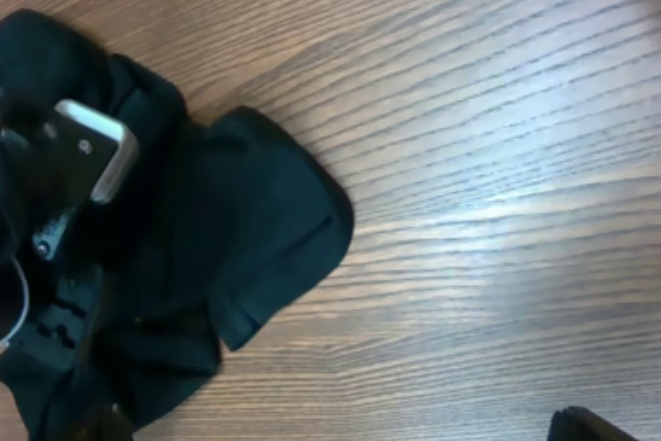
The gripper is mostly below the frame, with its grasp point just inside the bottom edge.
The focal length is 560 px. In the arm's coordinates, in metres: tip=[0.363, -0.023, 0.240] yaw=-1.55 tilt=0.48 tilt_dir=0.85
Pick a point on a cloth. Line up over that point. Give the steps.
Cloth: pixel (222, 232)
Going straight down, the gripper lands at: (495, 246)
Offset right in the picture: about -0.177 m
Offset up in the picture: about 0.002 m
Picture right, in the arm's axes = (cos(yaw), sin(yaw)) = (cos(-1.55), sin(-1.55)) = (0.021, -1.000)
Picture up, in the arm's axes = (-sin(yaw), cos(yaw)) = (1.000, 0.021)
Move = offset right * picture right + offset up * picture up = -0.177 * (0.021, -1.000) + 0.002 * (1.000, 0.021) = (-0.002, 0.177) m
Goal = tip + move = (0.363, -0.023) + (-0.002, 0.177) = (0.361, 0.154) m
Distance to move = sqrt((-0.002)^2 + 0.177^2) = 0.177 m
Lined up before the move (within 0.02 m)? 0.177 >= 0.02, so no
